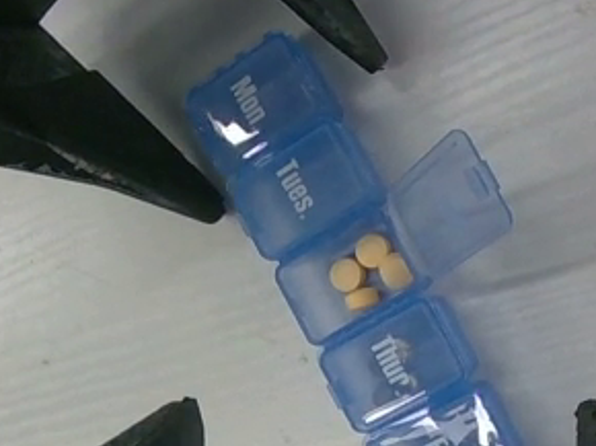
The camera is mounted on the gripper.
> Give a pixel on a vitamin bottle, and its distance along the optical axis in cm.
I don't see a vitamin bottle.
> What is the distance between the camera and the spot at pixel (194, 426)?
15 cm
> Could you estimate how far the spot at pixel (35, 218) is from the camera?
29 cm
